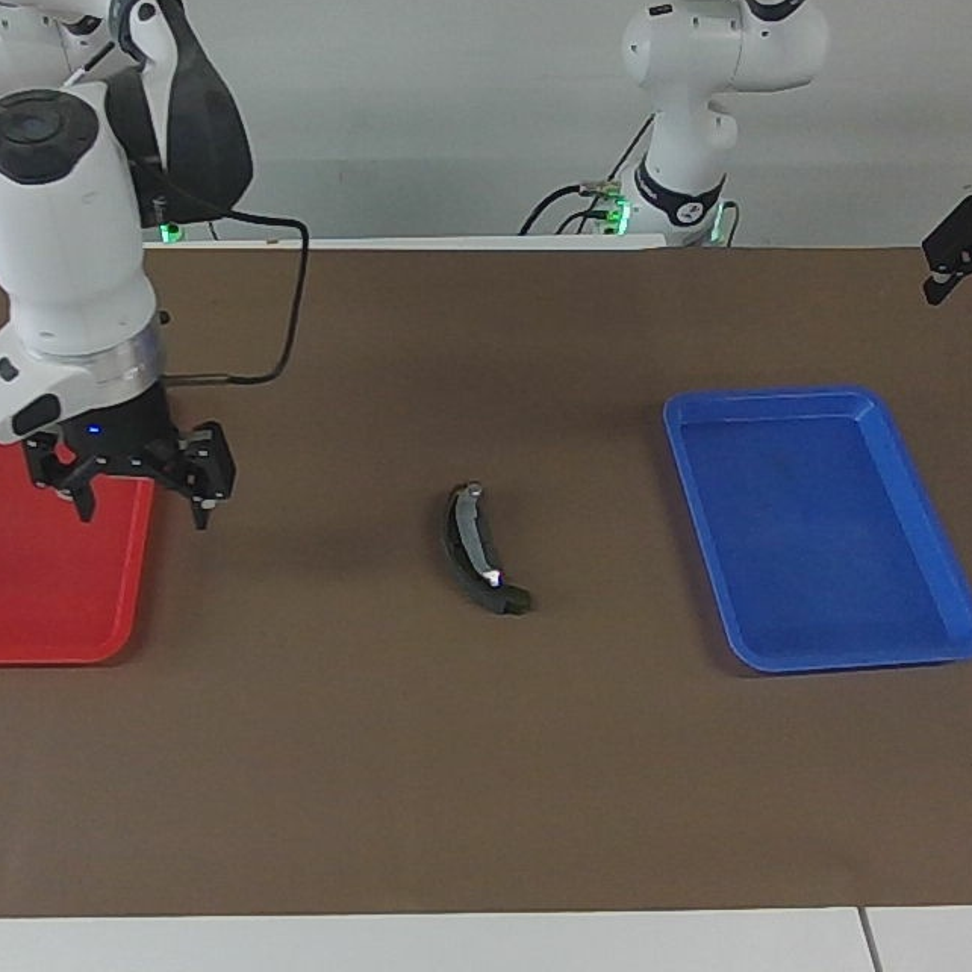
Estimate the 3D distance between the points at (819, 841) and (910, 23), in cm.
151.1
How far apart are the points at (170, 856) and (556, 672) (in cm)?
39.1
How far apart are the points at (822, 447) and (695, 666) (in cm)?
32.6
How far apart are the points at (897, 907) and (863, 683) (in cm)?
19.8
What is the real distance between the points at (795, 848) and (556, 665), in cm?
25.7
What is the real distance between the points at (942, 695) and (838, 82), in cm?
132.6
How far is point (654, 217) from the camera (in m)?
1.34
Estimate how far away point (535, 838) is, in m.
0.82
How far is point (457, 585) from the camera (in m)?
0.95
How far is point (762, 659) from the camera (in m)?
0.91
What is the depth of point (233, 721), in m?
0.88
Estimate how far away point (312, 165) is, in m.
1.90
